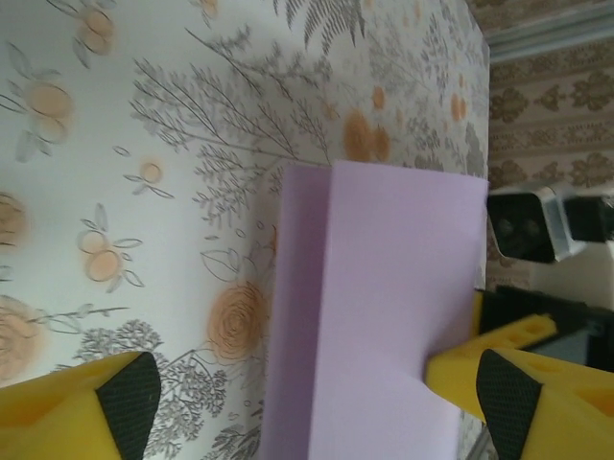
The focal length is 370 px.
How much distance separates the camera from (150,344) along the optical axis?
0.158 m

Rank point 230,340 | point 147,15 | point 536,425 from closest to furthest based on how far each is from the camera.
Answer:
point 536,425
point 147,15
point 230,340

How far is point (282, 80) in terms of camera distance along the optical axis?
0.734ft

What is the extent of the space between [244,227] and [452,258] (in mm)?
106

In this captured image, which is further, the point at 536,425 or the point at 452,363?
the point at 452,363

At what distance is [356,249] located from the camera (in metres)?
0.155

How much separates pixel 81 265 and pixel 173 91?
0.274ft

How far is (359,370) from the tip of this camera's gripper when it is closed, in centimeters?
7.0

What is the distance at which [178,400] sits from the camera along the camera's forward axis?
0.558ft

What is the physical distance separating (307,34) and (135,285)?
0.189m

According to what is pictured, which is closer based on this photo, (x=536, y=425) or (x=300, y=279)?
(x=536, y=425)

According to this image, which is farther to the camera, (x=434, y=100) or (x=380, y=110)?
(x=434, y=100)

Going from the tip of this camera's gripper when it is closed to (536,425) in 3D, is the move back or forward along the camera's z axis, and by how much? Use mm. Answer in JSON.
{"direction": "back", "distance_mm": 23}

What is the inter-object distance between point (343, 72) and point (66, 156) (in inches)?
8.14

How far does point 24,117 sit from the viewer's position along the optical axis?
121 millimetres

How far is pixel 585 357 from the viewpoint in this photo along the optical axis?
0.522 ft

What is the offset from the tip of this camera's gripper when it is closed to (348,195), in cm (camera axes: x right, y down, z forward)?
(1.4, -4.9, 6.0)

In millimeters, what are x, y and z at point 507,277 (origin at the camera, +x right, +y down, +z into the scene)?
(377, 90, 712)

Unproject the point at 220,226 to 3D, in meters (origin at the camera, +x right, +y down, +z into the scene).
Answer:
(-0.045, -0.002, 0.188)

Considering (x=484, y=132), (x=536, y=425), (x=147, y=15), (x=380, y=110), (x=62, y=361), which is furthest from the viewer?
(x=484, y=132)

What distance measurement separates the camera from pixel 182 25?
16.8cm

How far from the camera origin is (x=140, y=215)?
0.506 feet

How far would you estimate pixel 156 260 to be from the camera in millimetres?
160

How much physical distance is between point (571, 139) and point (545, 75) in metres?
0.130

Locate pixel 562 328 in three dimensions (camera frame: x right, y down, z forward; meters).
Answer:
(0.112, 0.043, 0.164)

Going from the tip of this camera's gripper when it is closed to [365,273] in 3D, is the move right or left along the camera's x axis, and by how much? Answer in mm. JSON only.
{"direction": "right", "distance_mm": 21}

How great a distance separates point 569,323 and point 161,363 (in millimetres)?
183
